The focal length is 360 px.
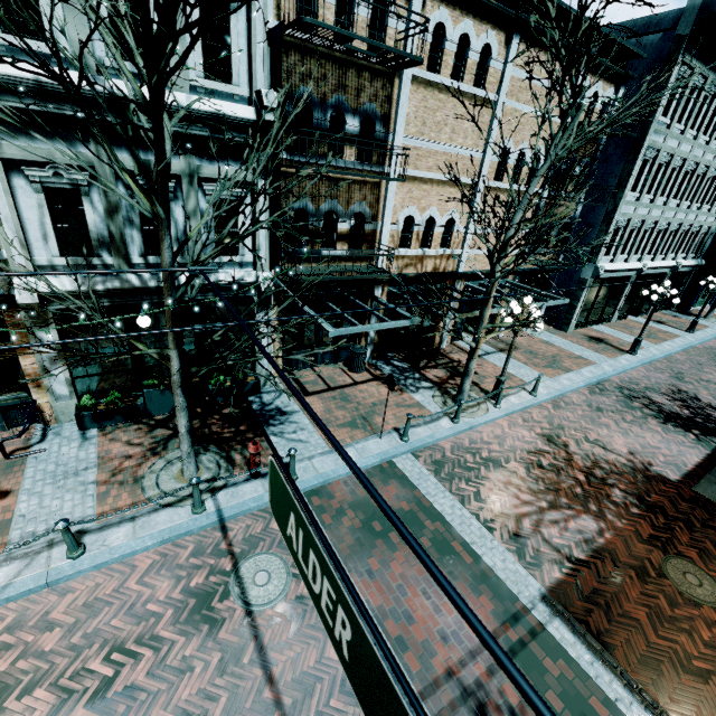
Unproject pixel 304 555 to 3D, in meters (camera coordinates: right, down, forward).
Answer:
(-0.27, 1.00, 1.82)

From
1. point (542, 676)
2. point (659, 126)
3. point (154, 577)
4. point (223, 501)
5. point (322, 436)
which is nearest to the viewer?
point (542, 676)

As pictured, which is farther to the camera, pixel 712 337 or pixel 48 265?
pixel 712 337

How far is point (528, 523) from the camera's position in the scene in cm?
807

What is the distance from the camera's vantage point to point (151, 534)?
264 inches

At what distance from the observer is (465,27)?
10.3 m

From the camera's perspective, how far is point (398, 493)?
841 cm

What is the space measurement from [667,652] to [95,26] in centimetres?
1120

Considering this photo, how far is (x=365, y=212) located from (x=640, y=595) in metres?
11.4

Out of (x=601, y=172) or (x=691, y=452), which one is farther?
(x=601, y=172)

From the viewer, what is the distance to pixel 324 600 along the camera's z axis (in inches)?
65.3

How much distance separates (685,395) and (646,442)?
18.0ft

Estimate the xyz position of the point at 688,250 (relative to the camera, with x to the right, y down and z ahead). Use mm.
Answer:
(21917, -7157, 23734)

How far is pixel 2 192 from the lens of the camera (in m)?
6.79

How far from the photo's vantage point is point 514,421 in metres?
11.6

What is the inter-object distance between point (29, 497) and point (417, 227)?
12.6 m

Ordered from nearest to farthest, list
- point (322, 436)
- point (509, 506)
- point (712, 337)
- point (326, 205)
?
point (509, 506) → point (322, 436) → point (326, 205) → point (712, 337)

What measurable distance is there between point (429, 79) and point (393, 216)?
381cm

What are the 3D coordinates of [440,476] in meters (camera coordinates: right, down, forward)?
(2.09, 3.00, 9.09)

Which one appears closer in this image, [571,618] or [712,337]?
[571,618]

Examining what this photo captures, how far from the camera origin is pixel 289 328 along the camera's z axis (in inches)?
244

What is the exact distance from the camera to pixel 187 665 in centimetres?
517

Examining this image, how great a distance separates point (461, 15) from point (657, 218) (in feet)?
53.2
